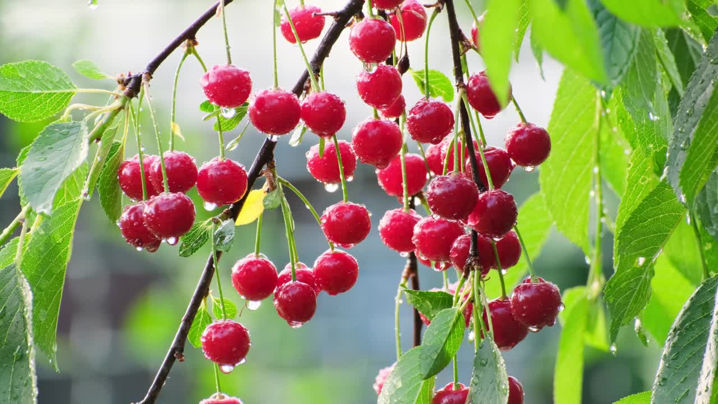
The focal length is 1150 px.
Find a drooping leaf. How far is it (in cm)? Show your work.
Pixel: (53, 161)
Opposite edges: (30, 202), (74, 122)
Apparent size = √((74 − 30)² + (202 − 122)²) = 91 px
Physical size ≈ 3.2 cm
Depth = focal length × physical size ÷ apparent size = 1150 × 3.2 ÷ 91 = 40.4 cm
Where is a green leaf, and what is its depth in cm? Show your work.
Pixel: (571, 158)
Opposite edges: (569, 238), (574, 73)
Apparent size = √((574 − 569)² + (238 − 73)²) = 165 px
Physical size ≈ 7.9 cm
Depth = focal length × physical size ÷ apparent size = 1150 × 7.9 ÷ 165 = 55.1 cm
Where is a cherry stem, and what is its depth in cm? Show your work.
Pixel: (341, 169)
Opposite edges: (335, 133), (346, 201)
Apparent size = √((346 − 335)² + (201 − 133)²) = 69 px
Physical size ≈ 2.9 cm
Depth = focal length × physical size ÷ apparent size = 1150 × 2.9 ÷ 69 = 48.3 cm
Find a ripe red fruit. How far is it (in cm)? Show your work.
Pixel: (536, 303)
Opposite edges: (515, 287), (555, 319)
Apparent size = √((555 − 515)² + (319 − 287)²) = 51 px
Physical size ≈ 1.9 cm
Depth = focal length × physical size ÷ apparent size = 1150 × 1.9 ÷ 51 = 42.8 cm
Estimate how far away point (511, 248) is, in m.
0.454
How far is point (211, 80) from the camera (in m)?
0.454
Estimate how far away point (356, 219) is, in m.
0.481
